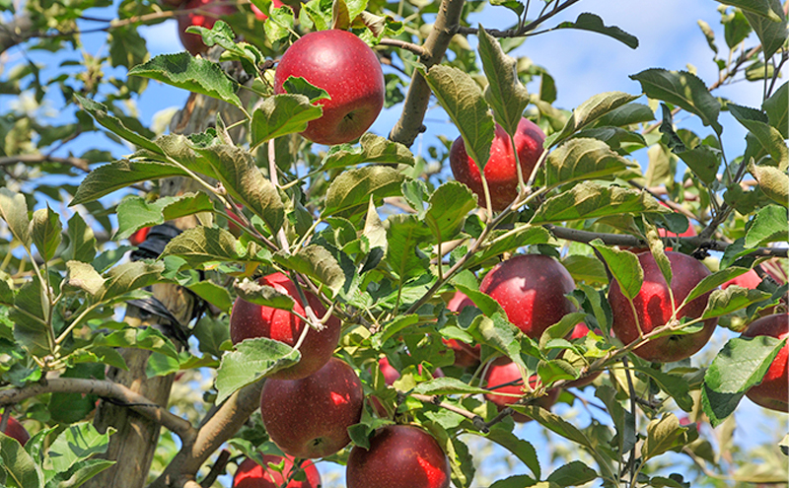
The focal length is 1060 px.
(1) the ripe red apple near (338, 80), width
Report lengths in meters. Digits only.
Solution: 0.079
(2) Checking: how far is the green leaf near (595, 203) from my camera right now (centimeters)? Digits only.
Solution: 68.6
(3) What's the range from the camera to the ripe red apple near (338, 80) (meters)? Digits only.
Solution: 0.767
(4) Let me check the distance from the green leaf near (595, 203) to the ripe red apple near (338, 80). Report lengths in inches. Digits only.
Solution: 8.3
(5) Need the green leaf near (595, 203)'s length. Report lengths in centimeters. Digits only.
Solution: 8.6
